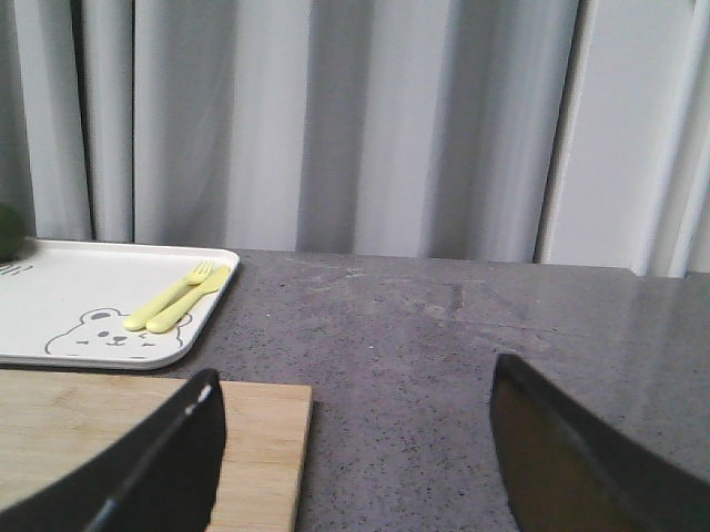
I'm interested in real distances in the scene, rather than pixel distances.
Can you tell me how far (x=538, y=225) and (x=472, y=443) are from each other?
0.42 m

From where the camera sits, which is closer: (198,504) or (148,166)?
(198,504)

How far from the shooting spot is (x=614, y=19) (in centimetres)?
63.7

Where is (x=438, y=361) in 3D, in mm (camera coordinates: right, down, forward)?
(78, 98, 492)

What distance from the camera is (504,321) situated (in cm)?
57.2

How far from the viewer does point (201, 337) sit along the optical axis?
51.0cm

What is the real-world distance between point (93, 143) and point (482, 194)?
1.694 ft

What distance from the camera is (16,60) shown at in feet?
2.27

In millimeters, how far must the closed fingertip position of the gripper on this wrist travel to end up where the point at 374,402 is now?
325

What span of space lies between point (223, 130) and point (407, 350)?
1.371 feet

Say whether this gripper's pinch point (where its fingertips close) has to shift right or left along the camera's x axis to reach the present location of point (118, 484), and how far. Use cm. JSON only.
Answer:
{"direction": "left", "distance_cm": 3.4}

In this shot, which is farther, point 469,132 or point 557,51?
point 469,132

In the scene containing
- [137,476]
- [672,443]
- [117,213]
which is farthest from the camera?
[117,213]

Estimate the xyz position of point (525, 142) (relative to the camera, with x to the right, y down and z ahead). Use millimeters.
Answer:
(222, -142, 702)

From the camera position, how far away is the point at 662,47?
64.5 centimetres

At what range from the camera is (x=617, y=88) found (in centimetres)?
66.2

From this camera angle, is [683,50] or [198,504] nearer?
[198,504]

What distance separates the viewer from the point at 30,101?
69.5cm

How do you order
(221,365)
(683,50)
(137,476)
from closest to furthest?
(137,476)
(221,365)
(683,50)

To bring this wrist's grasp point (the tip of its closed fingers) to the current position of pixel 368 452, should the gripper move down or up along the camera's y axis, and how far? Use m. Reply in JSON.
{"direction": "down", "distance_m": 0.105}

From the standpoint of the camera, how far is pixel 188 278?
61.3 centimetres

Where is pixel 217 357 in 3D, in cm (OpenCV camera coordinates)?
(-11.7, 9.1, 48.0)

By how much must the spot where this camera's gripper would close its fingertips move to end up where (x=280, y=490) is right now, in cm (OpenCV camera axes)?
(-4.4, 10.5, 20.1)

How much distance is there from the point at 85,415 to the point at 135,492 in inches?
13.62

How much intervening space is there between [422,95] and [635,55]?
9.87 inches

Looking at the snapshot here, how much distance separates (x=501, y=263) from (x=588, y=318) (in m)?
0.17

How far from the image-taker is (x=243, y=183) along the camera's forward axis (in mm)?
766
